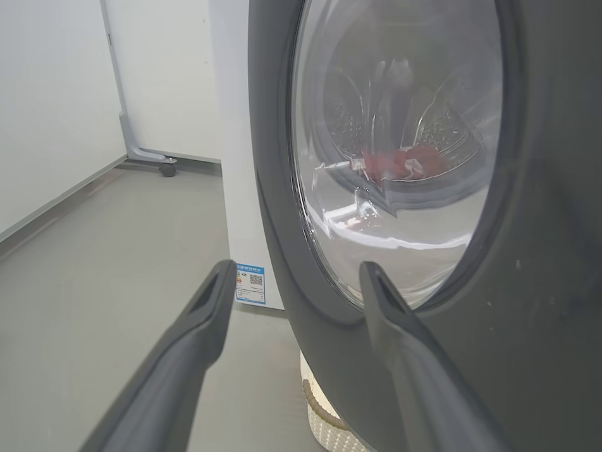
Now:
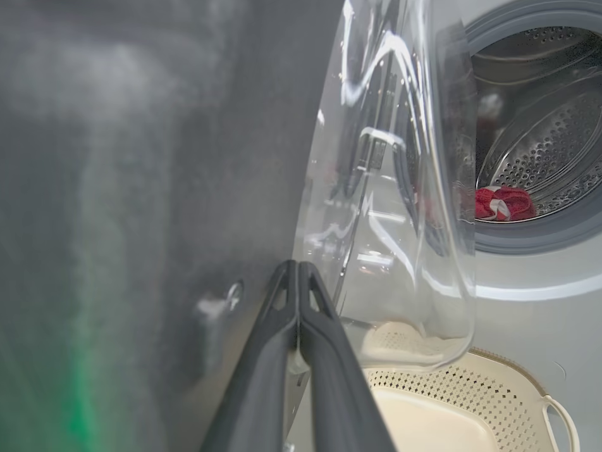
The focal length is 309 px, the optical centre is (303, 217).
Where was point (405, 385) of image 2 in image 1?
hidden
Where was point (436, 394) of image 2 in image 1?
hidden
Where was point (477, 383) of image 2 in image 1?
hidden
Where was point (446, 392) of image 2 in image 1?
hidden
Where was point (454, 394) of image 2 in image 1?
hidden
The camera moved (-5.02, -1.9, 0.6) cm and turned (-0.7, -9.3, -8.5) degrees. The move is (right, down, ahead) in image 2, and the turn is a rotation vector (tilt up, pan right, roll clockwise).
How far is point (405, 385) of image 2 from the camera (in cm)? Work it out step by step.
Match in image 1: hidden, so can't triangulate
Depth ≈ 52.0 cm
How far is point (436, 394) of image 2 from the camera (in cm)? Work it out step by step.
Match in image 1: hidden, so can't triangulate
Depth ≈ 52.6 cm
